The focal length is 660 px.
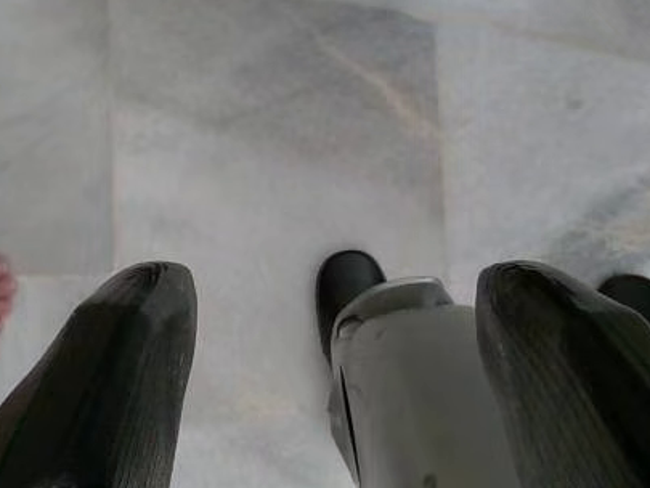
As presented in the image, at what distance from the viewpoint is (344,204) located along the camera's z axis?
0.653 meters

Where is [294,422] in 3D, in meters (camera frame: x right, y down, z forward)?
(-0.031, 0.178, 0.649)

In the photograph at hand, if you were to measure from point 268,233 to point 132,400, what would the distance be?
1.933 feet

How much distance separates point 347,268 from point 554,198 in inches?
8.57

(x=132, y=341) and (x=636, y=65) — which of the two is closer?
(x=132, y=341)

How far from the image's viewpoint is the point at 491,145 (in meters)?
0.656

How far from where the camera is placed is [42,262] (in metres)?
0.655

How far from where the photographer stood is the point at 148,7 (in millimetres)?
658

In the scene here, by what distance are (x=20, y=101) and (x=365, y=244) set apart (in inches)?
15.26

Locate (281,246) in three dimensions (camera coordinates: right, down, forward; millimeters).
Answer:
(-44, 2, 652)

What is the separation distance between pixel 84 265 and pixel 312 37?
329 mm

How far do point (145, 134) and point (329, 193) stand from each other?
19.8 centimetres

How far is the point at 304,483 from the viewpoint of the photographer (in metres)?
0.648

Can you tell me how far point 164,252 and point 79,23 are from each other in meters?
0.256

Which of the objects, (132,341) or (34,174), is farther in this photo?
(34,174)

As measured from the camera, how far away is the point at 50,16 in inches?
26.00

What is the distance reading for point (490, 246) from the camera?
0.654 meters

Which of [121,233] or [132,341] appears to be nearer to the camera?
[132,341]

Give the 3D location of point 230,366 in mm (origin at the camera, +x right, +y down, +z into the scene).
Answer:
(-95, 123, 651)

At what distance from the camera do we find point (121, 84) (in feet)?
2.157

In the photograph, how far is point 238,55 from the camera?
655 millimetres
